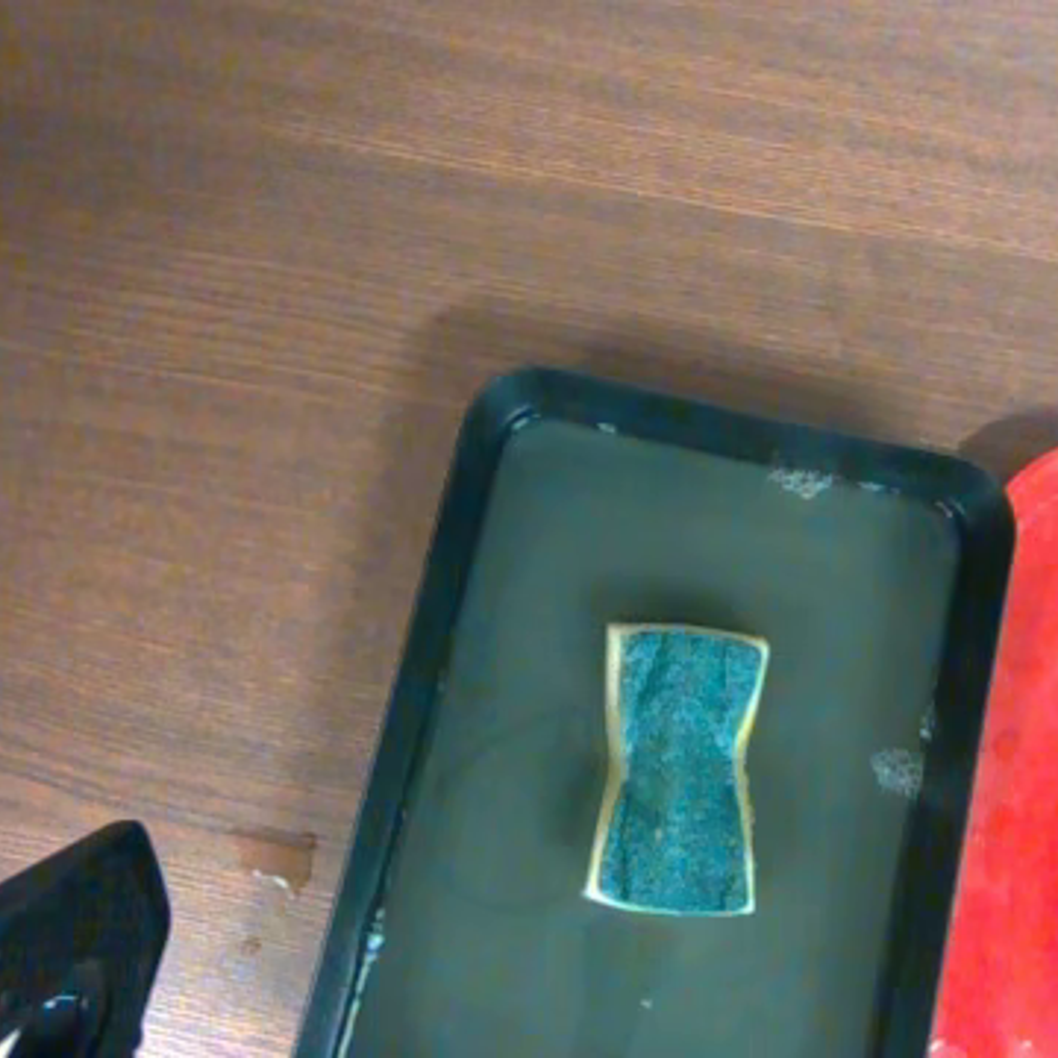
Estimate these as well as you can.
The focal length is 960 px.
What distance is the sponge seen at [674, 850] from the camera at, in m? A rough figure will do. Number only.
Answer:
0.31
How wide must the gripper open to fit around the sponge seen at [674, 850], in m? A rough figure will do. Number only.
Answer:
0.05
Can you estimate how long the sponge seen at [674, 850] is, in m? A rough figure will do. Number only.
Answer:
0.09
